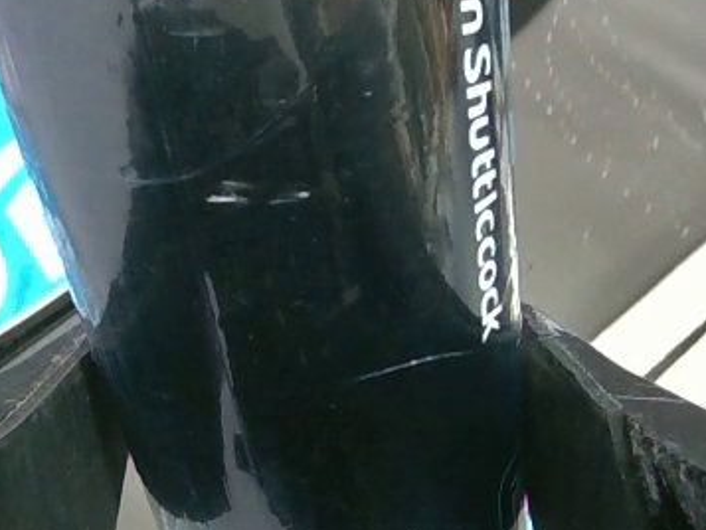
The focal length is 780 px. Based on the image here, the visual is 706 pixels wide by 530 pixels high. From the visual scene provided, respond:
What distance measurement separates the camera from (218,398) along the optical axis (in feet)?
0.326

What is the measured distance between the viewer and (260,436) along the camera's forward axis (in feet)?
0.333

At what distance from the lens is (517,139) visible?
1.449 ft

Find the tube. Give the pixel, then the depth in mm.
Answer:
(311, 147), 83 mm

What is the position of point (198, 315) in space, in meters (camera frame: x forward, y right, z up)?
(0.093, -0.019, -0.006)

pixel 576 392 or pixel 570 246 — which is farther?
pixel 570 246

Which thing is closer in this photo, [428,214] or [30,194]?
[428,214]

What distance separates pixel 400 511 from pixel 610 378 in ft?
0.113

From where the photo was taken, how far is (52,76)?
83 millimetres

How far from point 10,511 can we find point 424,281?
5.5 cm

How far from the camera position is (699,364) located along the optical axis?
355 millimetres

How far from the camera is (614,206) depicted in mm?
415

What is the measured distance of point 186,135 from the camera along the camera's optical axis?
0.269 ft

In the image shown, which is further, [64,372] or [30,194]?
[30,194]

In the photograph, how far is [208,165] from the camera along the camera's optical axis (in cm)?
8.3

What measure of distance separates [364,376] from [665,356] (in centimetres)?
30.3

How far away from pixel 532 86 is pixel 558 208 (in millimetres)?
85

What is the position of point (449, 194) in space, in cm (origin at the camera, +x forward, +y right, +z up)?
(9.3, 1.2, 0.9)
